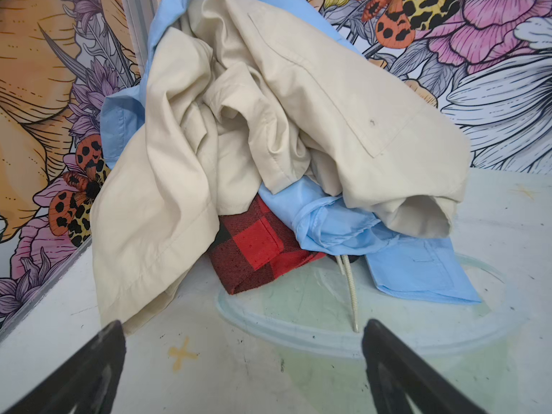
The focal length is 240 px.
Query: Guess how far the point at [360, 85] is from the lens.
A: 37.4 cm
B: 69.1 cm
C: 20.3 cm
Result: C
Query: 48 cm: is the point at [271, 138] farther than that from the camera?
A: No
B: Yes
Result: A
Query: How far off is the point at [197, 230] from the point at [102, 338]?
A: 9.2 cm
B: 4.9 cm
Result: A
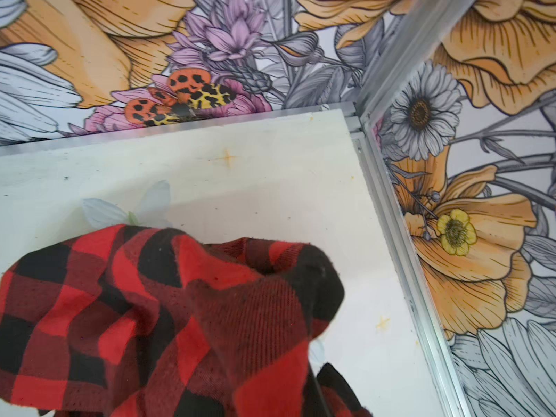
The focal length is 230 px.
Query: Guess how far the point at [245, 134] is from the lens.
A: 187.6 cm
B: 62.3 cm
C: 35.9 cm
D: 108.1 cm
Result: C
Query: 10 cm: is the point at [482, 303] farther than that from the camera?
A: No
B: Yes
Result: B
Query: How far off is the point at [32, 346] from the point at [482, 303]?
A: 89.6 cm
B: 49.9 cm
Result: B
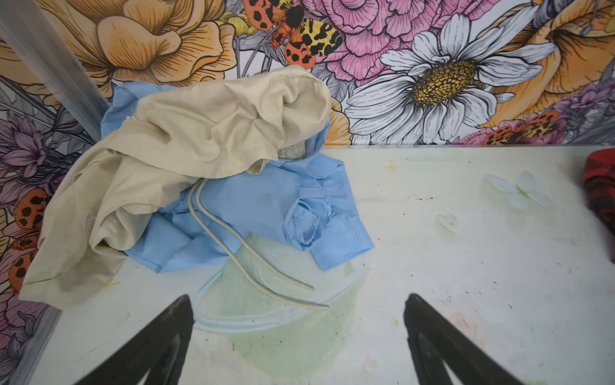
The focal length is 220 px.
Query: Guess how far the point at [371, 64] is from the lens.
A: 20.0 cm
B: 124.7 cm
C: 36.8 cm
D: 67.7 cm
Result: C
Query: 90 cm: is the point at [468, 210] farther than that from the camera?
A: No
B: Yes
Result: A
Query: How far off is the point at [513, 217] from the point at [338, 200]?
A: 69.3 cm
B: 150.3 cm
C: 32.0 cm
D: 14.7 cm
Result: C
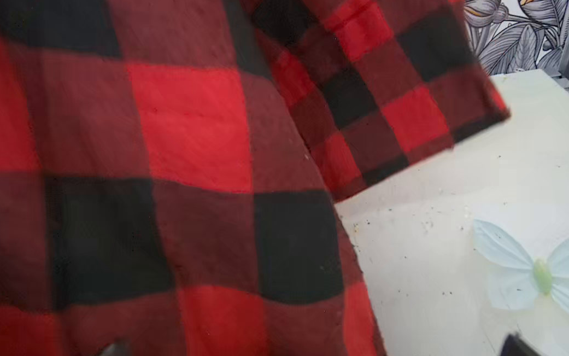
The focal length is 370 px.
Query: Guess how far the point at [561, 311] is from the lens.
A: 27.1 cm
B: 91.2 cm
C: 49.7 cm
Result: A
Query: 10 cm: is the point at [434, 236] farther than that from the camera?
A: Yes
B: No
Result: A
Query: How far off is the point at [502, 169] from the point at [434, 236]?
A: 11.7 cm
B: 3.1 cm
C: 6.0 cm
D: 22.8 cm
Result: A
